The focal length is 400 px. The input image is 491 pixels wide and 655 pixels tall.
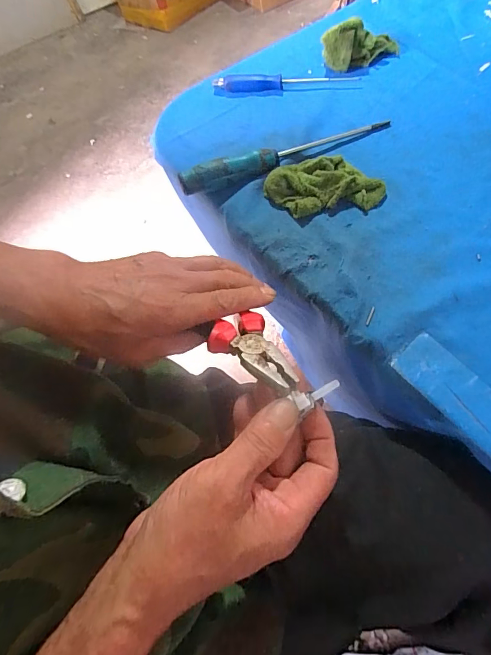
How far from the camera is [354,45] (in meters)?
0.448

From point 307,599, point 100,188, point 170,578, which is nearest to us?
point 170,578

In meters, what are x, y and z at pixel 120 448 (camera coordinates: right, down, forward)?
(-0.087, 0.081, 0.337)

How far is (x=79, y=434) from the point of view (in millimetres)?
332

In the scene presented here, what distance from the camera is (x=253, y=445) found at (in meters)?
0.261

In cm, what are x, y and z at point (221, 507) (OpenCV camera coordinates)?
(-0.9, 9.1, 24.3)

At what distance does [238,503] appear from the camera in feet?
0.807

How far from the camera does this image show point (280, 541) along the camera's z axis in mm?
252

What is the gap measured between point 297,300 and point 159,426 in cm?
15.6

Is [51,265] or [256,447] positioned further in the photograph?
[51,265]

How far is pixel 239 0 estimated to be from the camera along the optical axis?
6.191 ft

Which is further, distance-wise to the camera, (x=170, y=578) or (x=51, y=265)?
(x=51, y=265)

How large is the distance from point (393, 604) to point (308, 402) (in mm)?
170

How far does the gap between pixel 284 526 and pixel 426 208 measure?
0.992 ft

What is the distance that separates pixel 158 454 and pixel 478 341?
266 mm

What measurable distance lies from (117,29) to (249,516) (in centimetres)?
233.6

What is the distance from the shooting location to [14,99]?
1655mm

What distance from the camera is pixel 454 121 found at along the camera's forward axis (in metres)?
0.404

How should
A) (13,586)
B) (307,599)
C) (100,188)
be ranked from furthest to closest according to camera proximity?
(100,188) → (307,599) → (13,586)

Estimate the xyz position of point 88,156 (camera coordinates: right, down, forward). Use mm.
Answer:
(-544, -627, 1435)

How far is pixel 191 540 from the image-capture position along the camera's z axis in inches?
9.40

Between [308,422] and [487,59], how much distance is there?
1.753ft

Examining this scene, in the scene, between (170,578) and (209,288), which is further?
(209,288)
